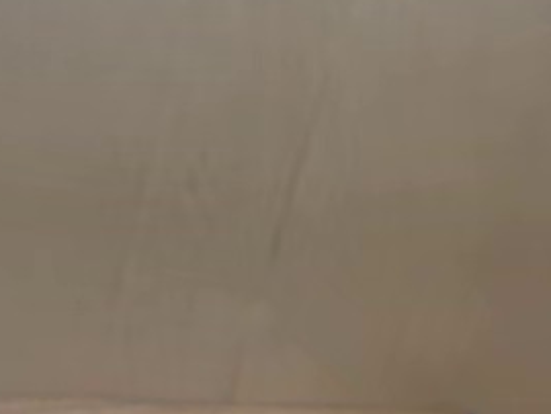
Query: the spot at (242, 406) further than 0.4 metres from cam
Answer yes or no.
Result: Yes
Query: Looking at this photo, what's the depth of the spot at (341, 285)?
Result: Approximately 0.699 metres
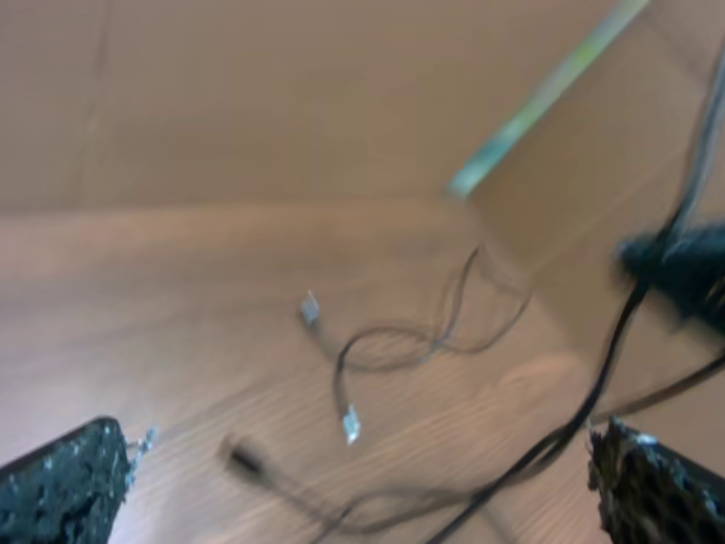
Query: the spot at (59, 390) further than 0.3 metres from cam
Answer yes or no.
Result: Yes
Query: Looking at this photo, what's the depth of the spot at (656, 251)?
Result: Approximately 0.176 metres
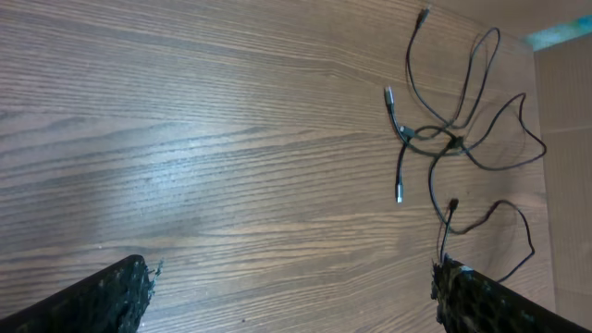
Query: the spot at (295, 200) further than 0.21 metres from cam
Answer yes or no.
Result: Yes
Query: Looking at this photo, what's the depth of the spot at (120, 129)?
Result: Approximately 0.297 metres
